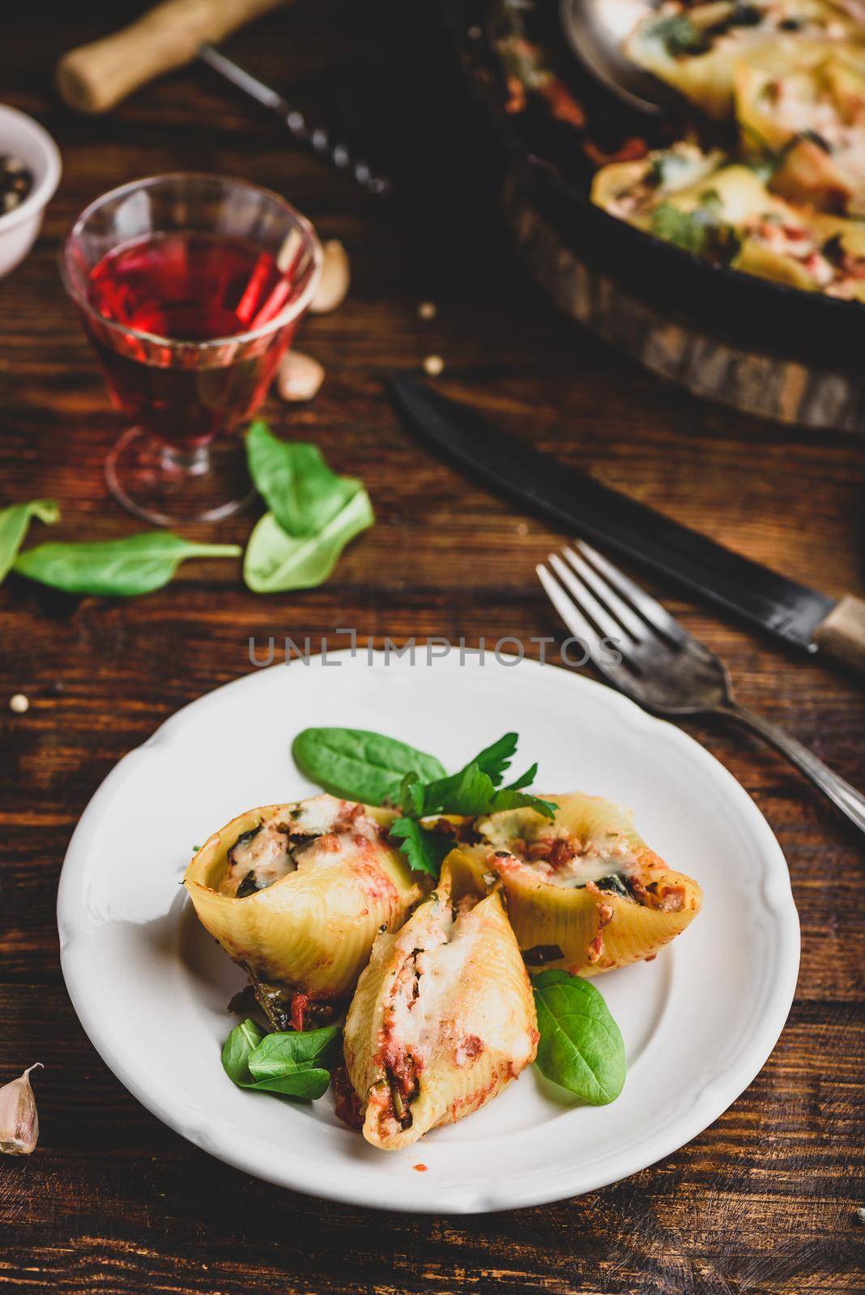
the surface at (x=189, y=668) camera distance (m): 0.641
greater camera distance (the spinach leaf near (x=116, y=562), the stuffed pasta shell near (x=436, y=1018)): spinach leaf
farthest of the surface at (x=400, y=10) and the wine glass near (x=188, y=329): surface at (x=400, y=10)
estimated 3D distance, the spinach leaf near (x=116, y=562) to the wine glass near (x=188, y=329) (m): 0.087
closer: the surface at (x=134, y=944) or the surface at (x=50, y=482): surface at (x=134, y=944)
